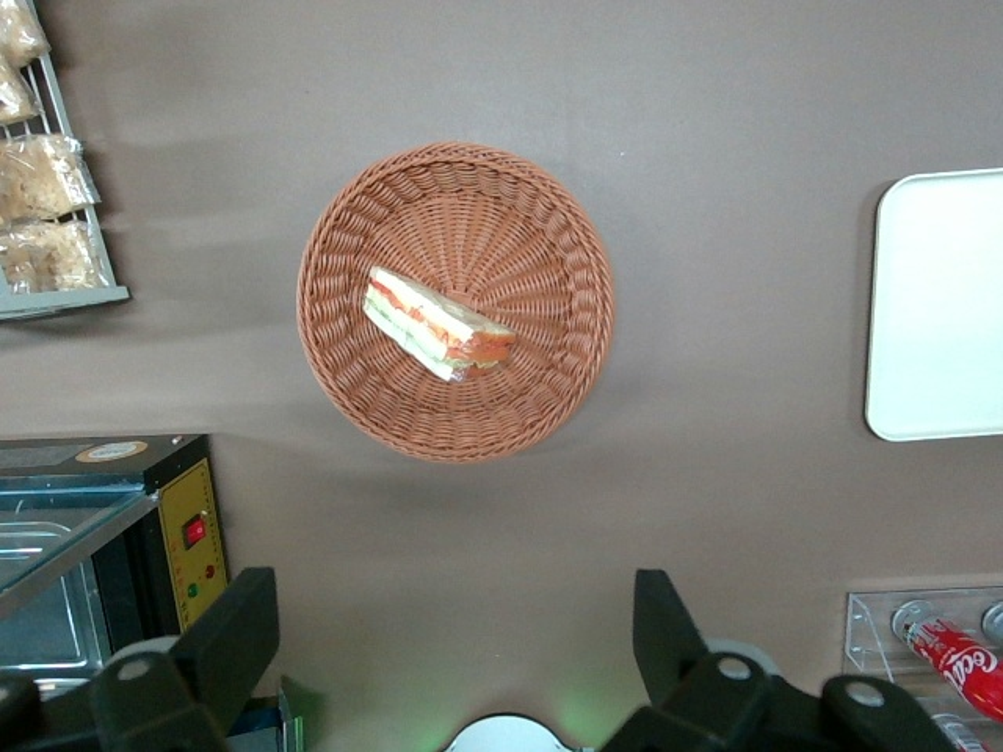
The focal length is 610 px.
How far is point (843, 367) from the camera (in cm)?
62.0
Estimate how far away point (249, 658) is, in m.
0.133
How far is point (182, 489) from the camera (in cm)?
58.5
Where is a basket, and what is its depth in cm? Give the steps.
Location: (533, 234)
Edge pixels: (342, 190), (568, 416)
Size in pixels = √((568 - 342)² + (416 - 190)²) = 320 px
Real size ≈ 29.2 cm
Depth = focal length · real size / size in pixels = 610 · 29.2 / 320 = 55.7 cm
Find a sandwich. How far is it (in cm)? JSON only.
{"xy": [436, 326], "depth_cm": 51.2}
